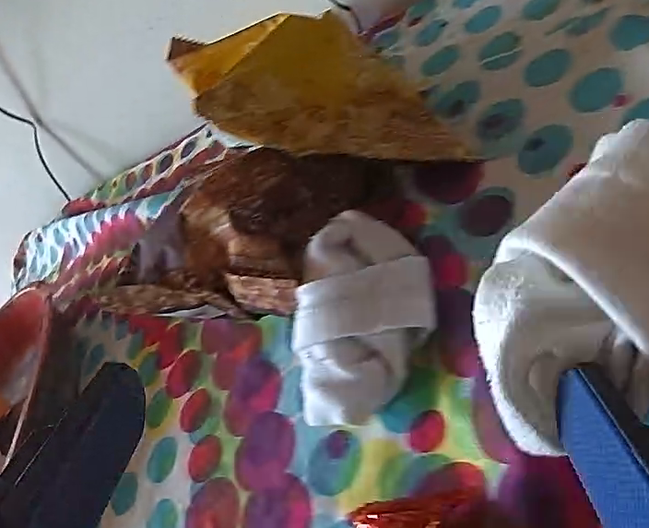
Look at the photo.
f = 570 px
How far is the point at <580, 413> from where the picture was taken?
around 10.0 centimetres
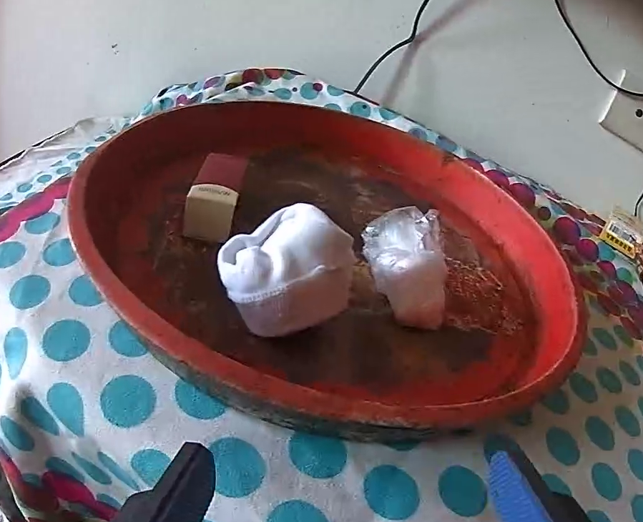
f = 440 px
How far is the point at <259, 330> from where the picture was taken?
around 19.6 centimetres
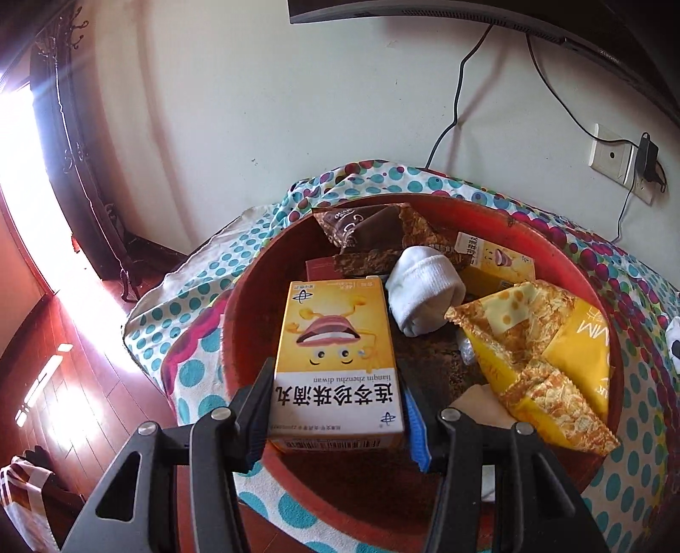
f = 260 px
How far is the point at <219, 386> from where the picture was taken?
around 16.8 centimetres
